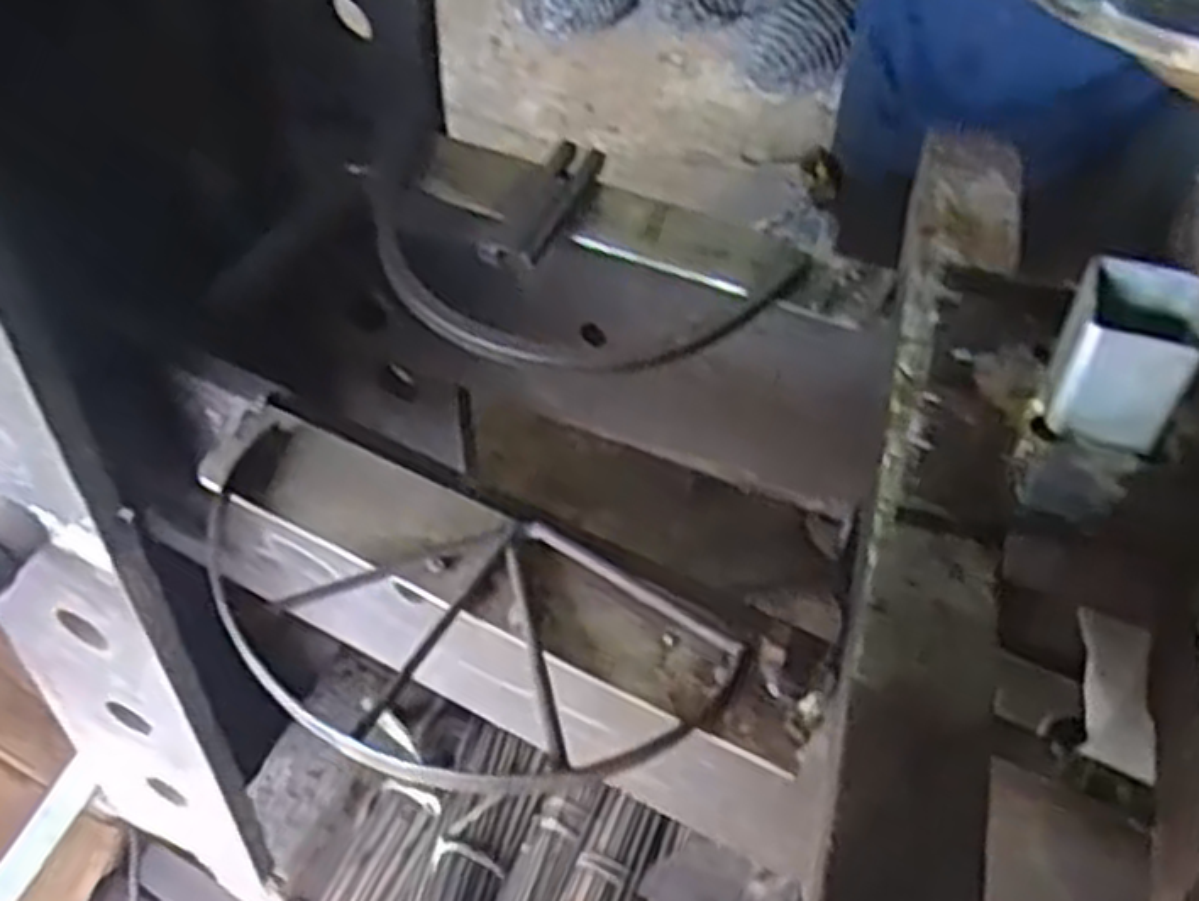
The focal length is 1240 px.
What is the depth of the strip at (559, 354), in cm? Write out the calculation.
Edge pixels: (357, 173), (809, 270)
Real span ≈ 23.1 cm
Span in the image = √((809 - 357)² + (270 - 173)²) = 462 px
Depth = focal length · real span / span in the image = 1240 · 23.1 / 462 = 62.0 cm
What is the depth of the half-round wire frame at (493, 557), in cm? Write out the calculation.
Edge pixels: (205, 459), (740, 689)
Real span ≈ 22.6 cm
Span in the image = √((740 - 205)² + (689 - 459)²) = 582 px
Depth = focal length · real span / span in the image = 1240 · 22.6 / 582 = 48.2 cm
